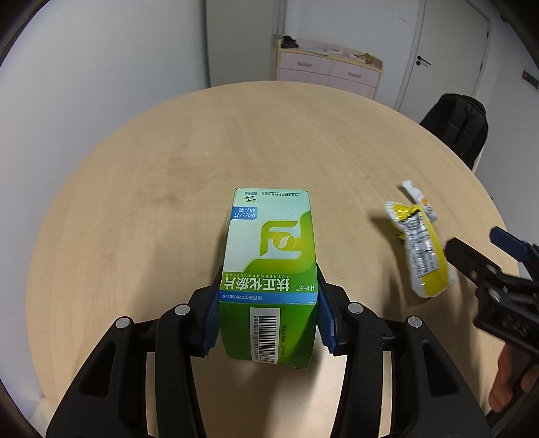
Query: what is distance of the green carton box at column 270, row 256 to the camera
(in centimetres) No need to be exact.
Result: The depth of the green carton box at column 270, row 256 is 10 cm.
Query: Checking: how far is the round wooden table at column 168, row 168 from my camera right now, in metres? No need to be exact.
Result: From the lens, the round wooden table at column 168, row 168 is about 0.23 m away.
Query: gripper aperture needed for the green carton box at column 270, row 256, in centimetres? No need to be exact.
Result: Measured across, the green carton box at column 270, row 256 comes to 4 cm.
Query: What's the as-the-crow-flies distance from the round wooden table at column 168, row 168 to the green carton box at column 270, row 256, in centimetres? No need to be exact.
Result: The distance of the round wooden table at column 168, row 168 from the green carton box at column 270, row 256 is about 20 cm.
